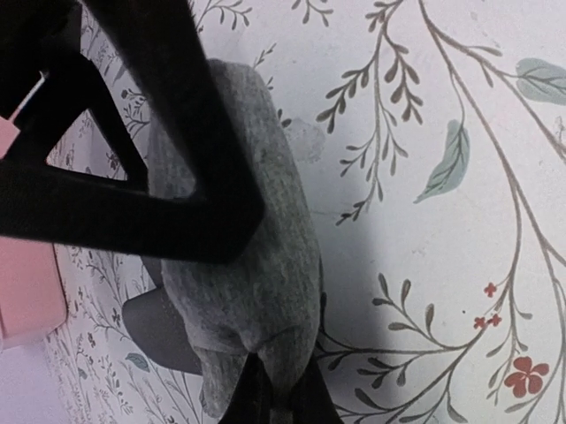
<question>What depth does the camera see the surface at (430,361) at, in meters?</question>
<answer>Approximately 0.084 meters.</answer>
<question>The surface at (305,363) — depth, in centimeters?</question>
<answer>Approximately 7.5 centimeters.</answer>
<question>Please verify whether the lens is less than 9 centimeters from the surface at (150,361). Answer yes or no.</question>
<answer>No.</answer>
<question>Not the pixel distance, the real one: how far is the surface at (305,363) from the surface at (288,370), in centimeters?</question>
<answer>Approximately 0.6 centimeters.</answer>
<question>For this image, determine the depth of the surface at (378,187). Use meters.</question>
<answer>Approximately 0.094 meters.</answer>
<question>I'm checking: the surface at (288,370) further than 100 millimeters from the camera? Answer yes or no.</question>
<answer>No.</answer>
